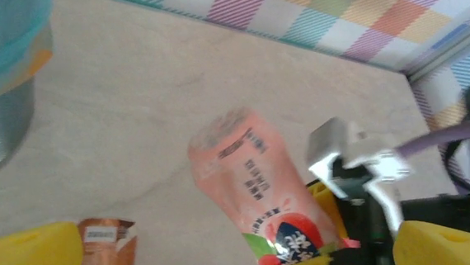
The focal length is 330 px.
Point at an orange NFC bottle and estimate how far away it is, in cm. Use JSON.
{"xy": [244, 169], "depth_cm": 21.5}
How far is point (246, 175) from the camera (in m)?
0.215
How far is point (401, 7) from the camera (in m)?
0.670
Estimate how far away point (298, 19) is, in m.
0.662
